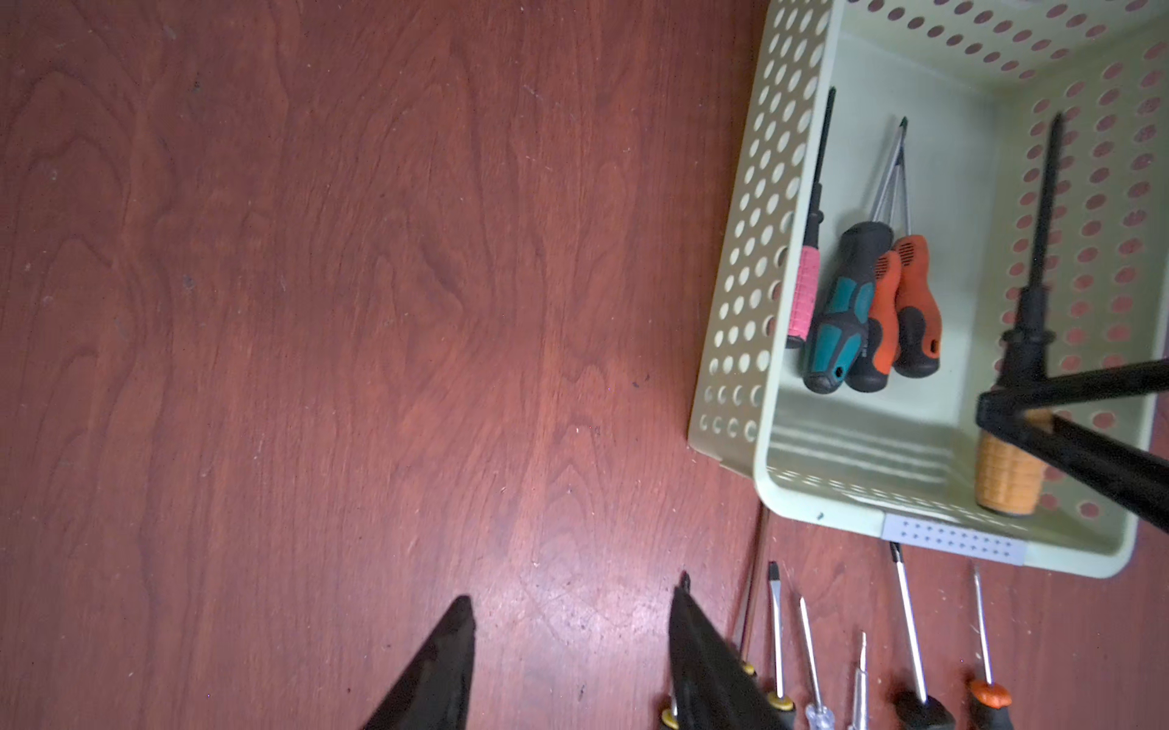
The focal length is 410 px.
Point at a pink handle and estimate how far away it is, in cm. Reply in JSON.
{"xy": [805, 323], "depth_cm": 23.7}
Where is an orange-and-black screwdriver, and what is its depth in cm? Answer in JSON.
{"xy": [919, 317], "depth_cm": 24.9}
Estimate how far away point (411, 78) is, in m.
0.226
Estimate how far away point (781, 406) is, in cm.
25.8
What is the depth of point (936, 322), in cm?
24.9
